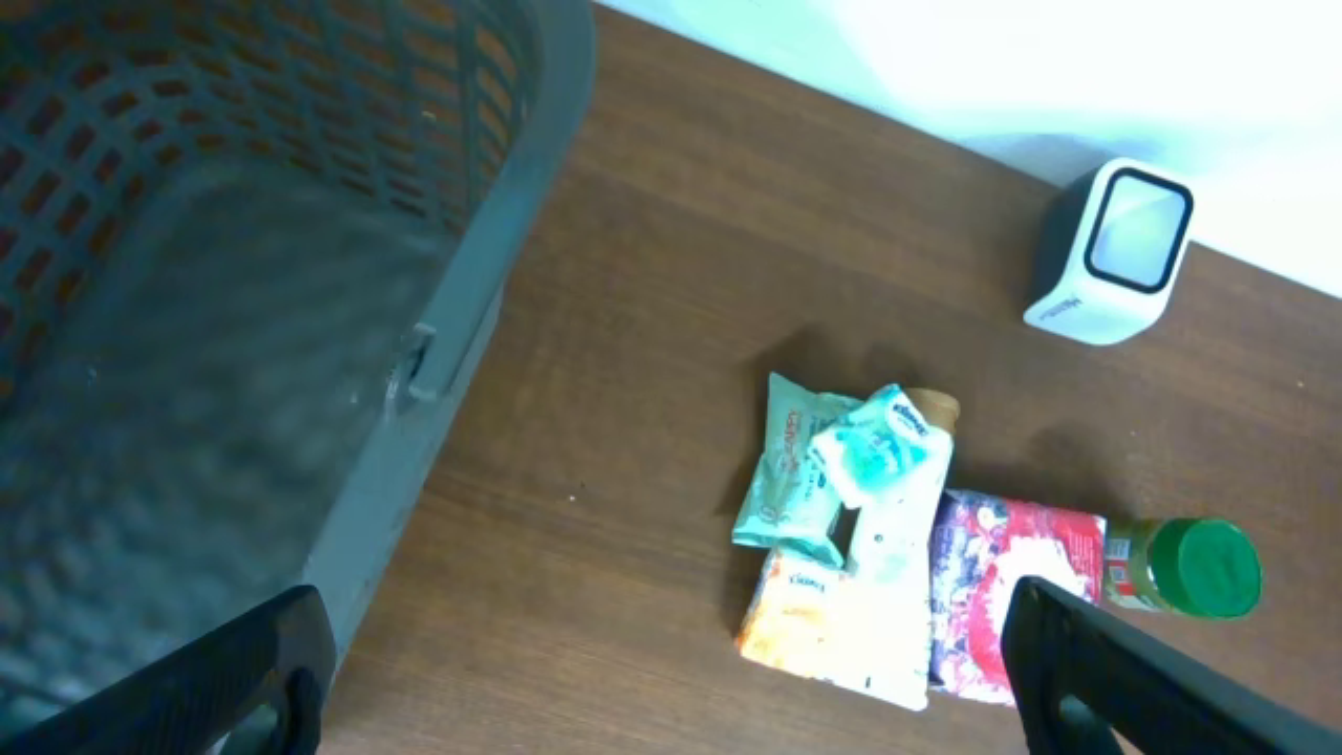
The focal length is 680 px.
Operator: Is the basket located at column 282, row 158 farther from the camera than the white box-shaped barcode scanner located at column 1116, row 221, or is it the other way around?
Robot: The white box-shaped barcode scanner
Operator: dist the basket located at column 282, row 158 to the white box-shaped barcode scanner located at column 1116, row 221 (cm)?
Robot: 60 cm
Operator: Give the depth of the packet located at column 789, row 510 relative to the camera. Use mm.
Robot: 460 mm
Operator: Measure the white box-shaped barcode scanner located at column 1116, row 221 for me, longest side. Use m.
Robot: 0.14 m
